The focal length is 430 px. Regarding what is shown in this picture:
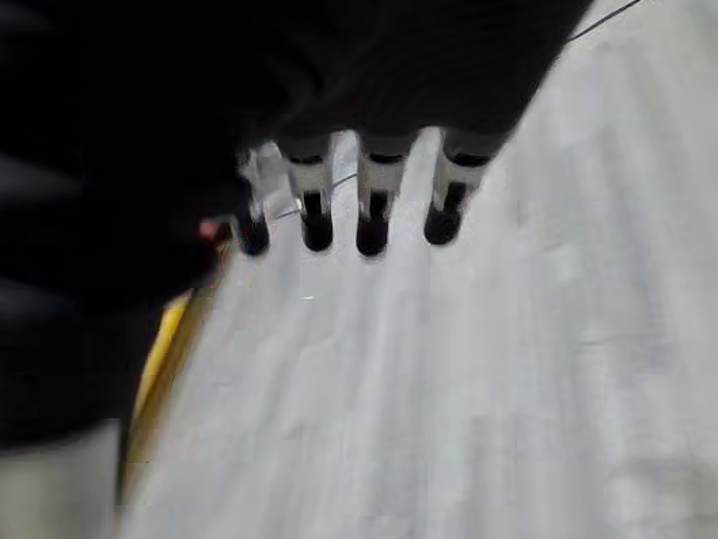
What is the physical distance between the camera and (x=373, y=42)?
65 mm

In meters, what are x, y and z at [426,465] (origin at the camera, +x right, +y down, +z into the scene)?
(0.139, 0.406, 0.888)

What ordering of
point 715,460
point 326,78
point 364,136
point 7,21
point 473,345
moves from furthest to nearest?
point 473,345
point 715,460
point 364,136
point 326,78
point 7,21

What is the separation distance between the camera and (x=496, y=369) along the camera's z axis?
0.871m

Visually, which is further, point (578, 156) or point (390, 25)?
point (578, 156)

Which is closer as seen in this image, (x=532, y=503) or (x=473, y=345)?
(x=532, y=503)

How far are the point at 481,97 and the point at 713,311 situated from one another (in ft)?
2.450

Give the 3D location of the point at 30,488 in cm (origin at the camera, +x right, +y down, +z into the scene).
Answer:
(-8.8, 5.9, 10.6)

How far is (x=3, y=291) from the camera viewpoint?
0.258 ft

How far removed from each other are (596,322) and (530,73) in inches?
31.25

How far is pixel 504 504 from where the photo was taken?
73.6cm

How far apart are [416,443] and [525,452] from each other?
0.256 metres

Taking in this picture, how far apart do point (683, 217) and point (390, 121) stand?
2.746 ft

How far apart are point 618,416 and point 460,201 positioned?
0.660 m

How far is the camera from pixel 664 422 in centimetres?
62.6

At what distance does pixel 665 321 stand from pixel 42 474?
2.618 ft

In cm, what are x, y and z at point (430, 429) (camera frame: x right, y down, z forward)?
(15.4, 34.6, 92.6)

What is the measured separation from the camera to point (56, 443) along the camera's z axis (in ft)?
0.336

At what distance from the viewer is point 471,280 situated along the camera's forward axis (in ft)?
3.405

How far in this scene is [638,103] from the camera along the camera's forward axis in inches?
35.69

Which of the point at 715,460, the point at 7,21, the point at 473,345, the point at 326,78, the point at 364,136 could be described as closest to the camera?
the point at 7,21

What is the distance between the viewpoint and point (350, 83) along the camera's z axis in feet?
0.238

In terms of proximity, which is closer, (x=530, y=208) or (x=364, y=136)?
(x=364, y=136)
